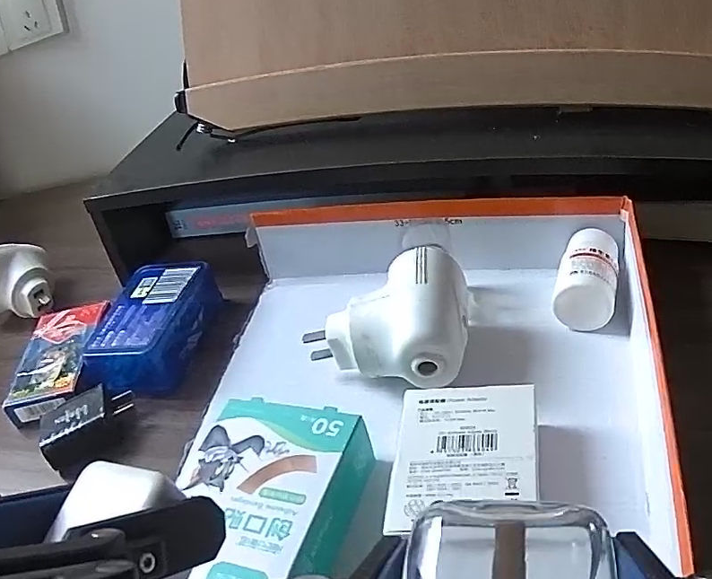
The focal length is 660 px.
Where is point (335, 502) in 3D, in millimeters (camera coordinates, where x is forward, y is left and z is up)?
(259, 10, -84)

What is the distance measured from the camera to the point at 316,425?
11.04 inches

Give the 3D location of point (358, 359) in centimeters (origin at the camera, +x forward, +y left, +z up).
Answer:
(31.5, -0.1, -3.3)

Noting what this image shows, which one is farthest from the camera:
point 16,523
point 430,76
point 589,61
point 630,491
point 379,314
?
point 430,76

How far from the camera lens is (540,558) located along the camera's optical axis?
0.364ft

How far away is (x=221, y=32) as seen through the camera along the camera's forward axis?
1.443 feet

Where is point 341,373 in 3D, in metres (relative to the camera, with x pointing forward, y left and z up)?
(0.351, 0.008, -0.044)

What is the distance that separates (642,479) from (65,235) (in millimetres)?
542

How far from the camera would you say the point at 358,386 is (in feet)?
1.11

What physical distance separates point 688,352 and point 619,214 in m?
0.09

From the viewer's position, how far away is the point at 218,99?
0.44 m

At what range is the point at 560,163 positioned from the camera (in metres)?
0.35

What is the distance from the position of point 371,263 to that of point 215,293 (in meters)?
0.10

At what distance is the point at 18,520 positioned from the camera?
171 millimetres

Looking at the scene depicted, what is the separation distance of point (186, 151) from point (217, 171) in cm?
6.2

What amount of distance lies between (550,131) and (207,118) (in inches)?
9.07

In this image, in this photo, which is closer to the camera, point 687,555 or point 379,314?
point 687,555

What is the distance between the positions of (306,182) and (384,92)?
76 millimetres

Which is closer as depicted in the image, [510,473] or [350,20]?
[510,473]

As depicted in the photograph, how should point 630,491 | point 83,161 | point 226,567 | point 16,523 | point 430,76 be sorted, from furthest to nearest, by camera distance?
point 83,161
point 430,76
point 630,491
point 226,567
point 16,523

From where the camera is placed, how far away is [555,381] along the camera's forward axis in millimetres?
313

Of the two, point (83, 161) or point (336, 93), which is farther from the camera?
point (83, 161)

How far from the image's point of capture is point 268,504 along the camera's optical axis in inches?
9.91
